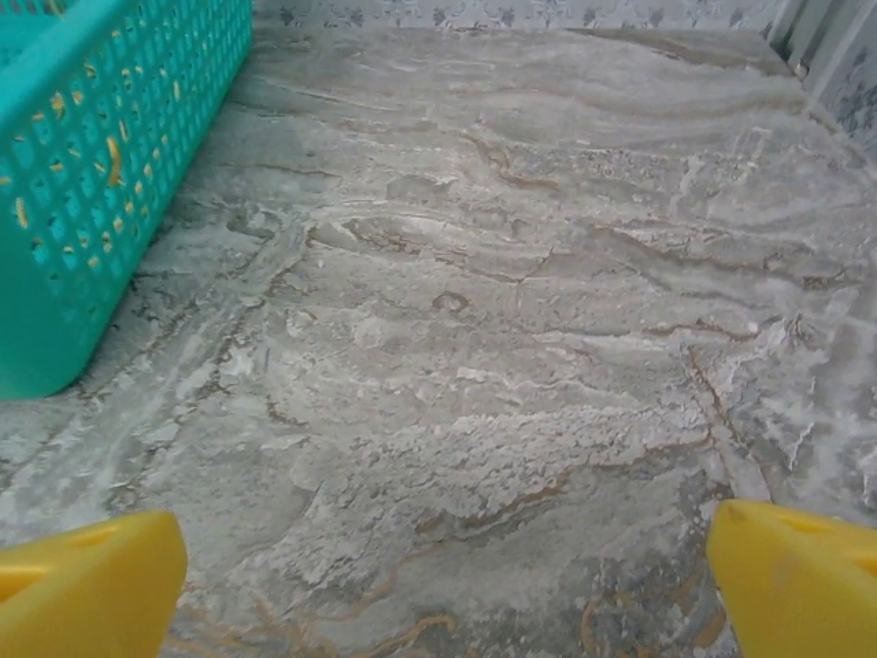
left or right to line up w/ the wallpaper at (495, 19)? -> right
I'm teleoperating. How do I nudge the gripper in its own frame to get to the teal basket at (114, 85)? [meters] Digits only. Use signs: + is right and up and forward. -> [-0.108, 0.070, 0.124]
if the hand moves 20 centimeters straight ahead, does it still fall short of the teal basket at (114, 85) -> no
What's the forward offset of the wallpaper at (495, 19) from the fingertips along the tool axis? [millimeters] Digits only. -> 396
